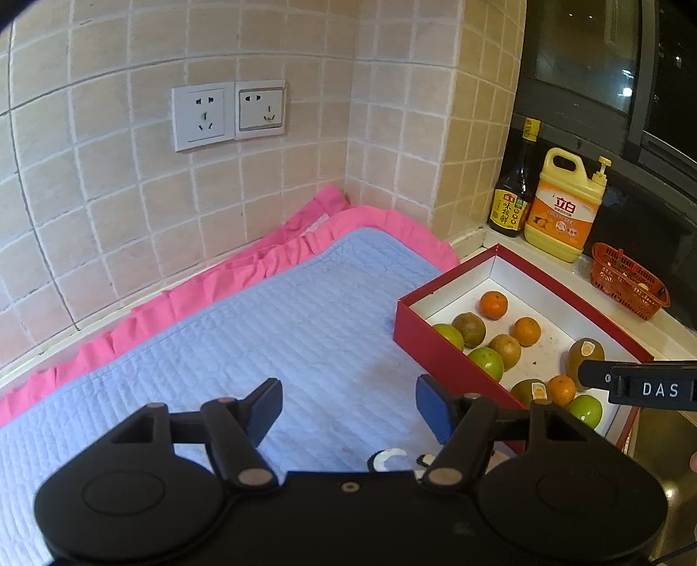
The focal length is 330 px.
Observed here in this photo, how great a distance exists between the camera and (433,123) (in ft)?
1.348

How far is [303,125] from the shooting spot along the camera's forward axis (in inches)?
17.79

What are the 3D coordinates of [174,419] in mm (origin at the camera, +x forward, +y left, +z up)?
(85, 53, -35)

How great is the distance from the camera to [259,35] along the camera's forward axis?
31.1 centimetres

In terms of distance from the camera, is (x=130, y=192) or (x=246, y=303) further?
(x=246, y=303)

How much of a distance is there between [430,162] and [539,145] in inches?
12.26

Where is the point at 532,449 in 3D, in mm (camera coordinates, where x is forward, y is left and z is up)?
(63, -44, -35)

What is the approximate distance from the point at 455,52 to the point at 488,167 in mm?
270

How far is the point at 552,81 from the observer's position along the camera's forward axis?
458mm

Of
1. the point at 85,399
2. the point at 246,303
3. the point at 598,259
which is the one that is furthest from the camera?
the point at 598,259

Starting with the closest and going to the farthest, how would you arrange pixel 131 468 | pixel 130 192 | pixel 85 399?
pixel 131 468 → pixel 85 399 → pixel 130 192

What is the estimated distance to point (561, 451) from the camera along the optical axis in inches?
2.36

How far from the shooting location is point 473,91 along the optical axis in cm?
39.3

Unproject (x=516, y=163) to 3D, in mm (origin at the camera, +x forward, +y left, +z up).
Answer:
(568, -350, 297)

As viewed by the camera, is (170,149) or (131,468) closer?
(131,468)

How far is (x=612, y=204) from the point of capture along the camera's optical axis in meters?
0.494

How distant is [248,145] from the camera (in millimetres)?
407

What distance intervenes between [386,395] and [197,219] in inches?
13.40

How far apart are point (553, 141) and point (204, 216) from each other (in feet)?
2.202

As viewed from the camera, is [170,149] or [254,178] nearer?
[170,149]

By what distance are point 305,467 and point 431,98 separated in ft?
1.610

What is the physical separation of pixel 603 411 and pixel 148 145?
65.9 centimetres

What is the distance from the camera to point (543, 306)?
0.424 meters
